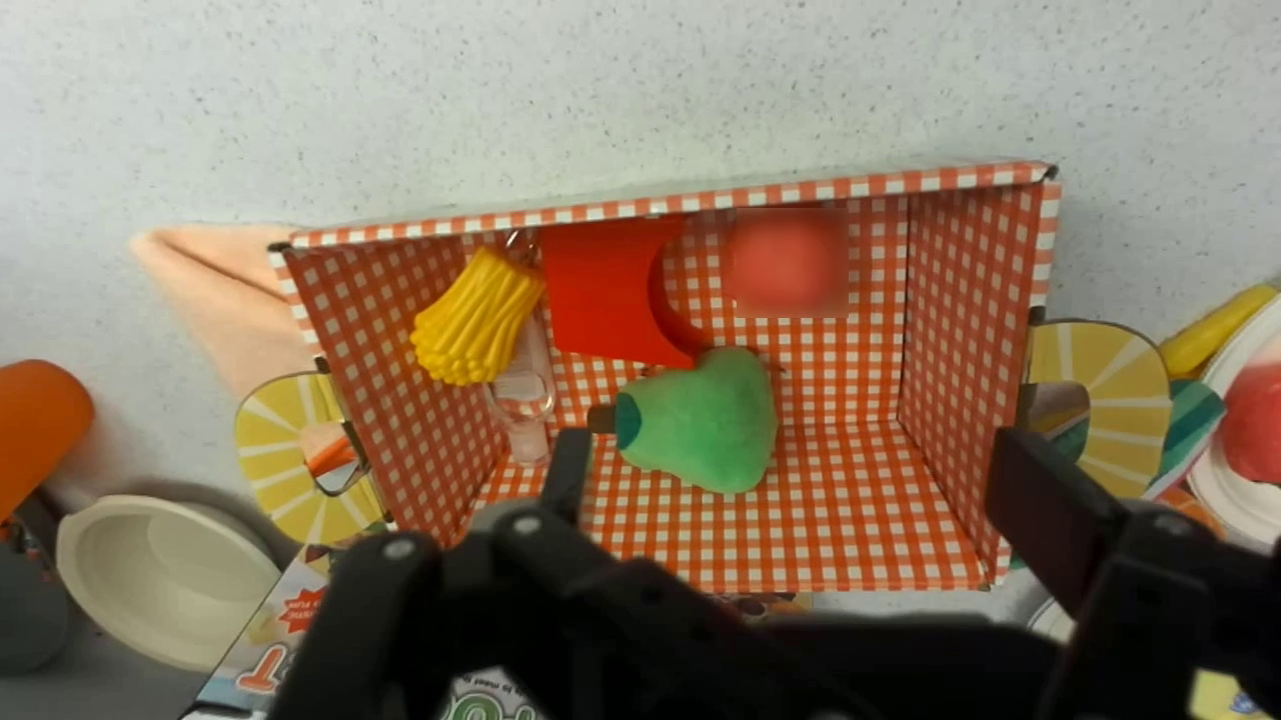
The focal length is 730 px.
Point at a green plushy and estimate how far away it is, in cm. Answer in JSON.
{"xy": [702, 420], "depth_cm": 32.8}
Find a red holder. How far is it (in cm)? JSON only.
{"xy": [609, 290], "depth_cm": 32.3}
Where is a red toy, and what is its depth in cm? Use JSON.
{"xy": [789, 263], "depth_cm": 28.9}
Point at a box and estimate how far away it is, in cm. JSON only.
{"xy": [971, 400], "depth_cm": 29.9}
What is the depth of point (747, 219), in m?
0.295
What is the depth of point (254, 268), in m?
0.370
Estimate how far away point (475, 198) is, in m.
0.349
